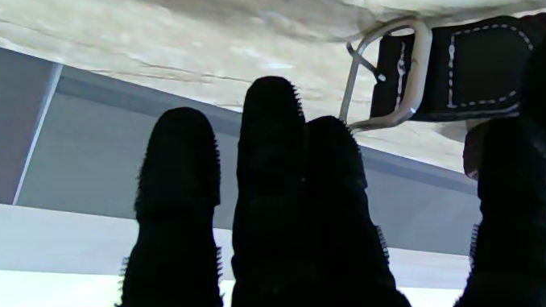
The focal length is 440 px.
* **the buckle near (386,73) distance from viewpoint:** 155 mm.
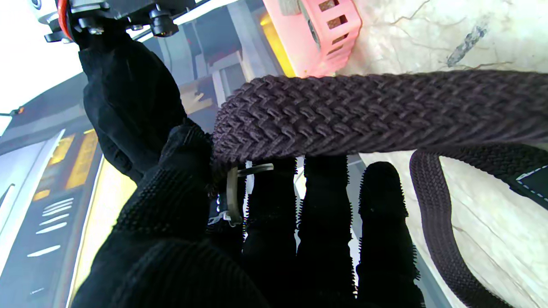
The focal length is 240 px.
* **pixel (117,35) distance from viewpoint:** 174 mm.
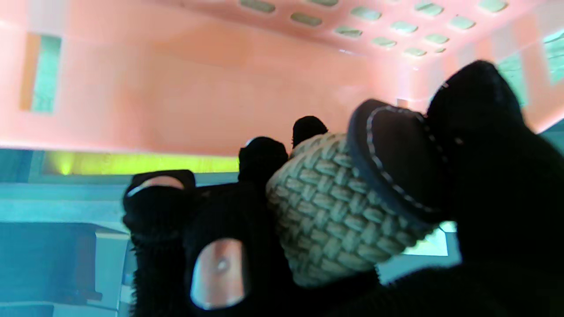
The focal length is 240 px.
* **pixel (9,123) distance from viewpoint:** 100 mm.
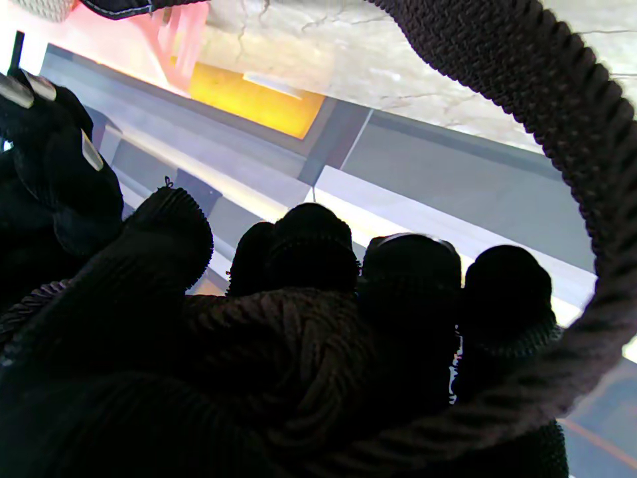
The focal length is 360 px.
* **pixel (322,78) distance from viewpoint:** 407 mm.
